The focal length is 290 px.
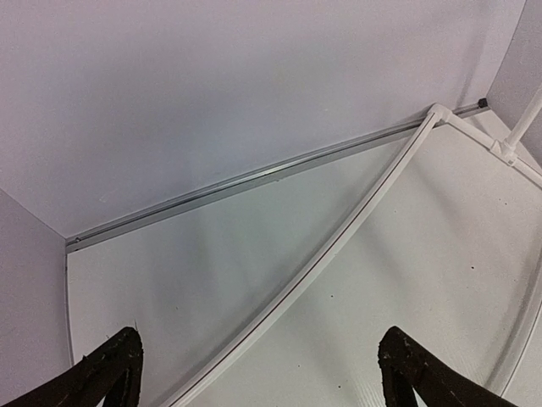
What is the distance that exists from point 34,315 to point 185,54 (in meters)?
0.499

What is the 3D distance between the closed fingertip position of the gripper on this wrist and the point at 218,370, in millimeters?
358

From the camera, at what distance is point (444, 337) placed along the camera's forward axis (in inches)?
14.00

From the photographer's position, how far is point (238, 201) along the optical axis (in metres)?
0.535

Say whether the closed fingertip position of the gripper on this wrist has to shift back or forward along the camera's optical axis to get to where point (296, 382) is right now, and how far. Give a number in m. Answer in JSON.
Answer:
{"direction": "forward", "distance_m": 0.265}

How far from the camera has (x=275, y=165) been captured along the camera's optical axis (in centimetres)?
57.9

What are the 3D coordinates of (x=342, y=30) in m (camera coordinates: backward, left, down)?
(-0.380, -0.120, -0.257)

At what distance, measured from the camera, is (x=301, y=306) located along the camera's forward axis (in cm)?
42.0

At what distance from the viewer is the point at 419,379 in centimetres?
6.5

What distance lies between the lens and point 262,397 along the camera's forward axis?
352 mm

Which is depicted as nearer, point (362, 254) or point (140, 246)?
point (362, 254)

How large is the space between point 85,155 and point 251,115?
0.290m

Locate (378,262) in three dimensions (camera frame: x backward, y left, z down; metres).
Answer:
(-0.440, -0.187, 0.105)

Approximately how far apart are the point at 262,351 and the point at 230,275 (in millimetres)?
134

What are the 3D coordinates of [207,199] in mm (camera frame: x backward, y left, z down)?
(-546, 107, 2)

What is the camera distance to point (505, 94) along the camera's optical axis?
0.550 meters

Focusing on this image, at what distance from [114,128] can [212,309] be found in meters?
0.325

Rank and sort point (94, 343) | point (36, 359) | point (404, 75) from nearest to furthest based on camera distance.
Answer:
point (36, 359) → point (94, 343) → point (404, 75)

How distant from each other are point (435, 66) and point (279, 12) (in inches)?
14.70

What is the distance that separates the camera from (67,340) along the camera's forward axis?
1.372 ft

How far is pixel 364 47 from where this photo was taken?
0.415 m

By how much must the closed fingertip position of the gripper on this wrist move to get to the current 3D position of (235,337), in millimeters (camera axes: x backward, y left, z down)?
(-312, 43, 160)

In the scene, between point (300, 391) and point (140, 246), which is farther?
point (140, 246)

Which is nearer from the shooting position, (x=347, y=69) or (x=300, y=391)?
(x=300, y=391)

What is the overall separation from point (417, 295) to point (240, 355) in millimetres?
291

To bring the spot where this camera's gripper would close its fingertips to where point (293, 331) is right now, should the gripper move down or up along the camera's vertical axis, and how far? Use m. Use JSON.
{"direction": "down", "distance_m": 0.148}

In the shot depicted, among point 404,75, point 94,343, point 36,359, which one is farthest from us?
point 404,75
